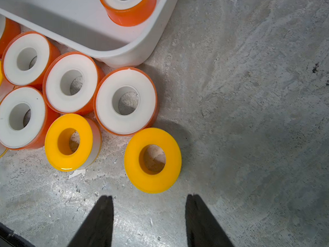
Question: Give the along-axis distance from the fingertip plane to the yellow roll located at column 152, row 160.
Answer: 96 millimetres

